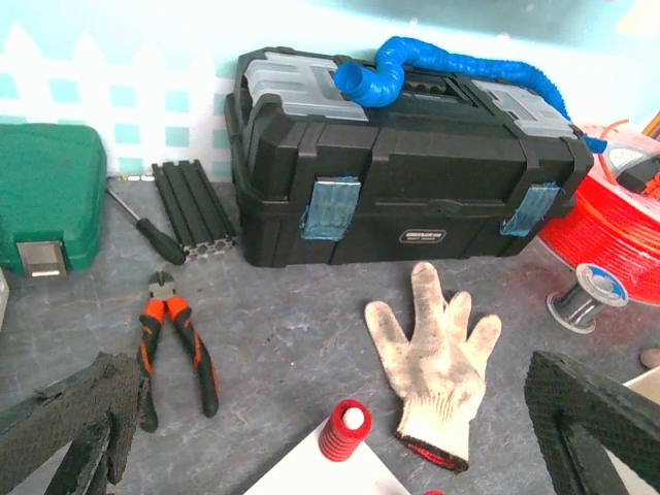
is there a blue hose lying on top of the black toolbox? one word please yes
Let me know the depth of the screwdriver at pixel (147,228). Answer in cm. 43.8
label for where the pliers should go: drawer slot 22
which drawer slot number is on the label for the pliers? the label says the pliers go in drawer slot 22.
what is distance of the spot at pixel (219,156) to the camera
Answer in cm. 56.4
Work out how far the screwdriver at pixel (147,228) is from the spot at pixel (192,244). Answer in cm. 5.5
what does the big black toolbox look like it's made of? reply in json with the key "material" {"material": "plastic"}
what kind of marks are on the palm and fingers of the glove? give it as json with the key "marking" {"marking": "brownish dirt stains"}
